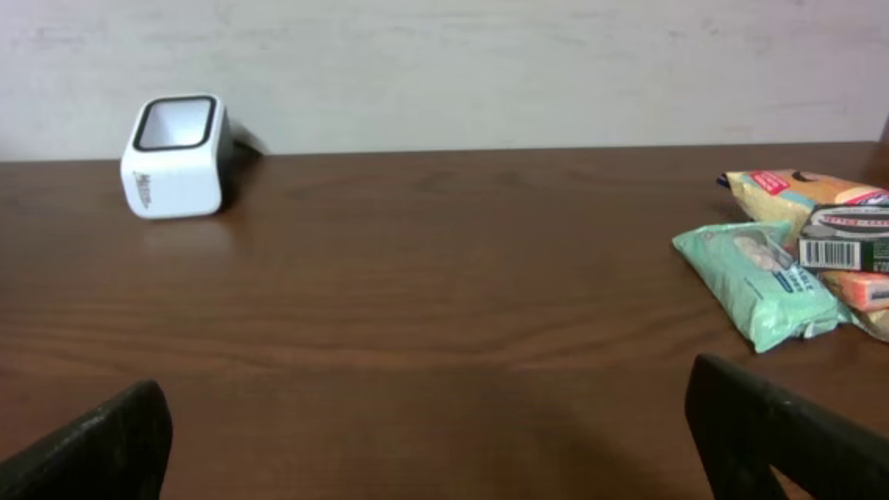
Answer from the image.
| left or right the barcode label | right |
| sideways offset of the green packet from fingertips | right by 23.2 cm |
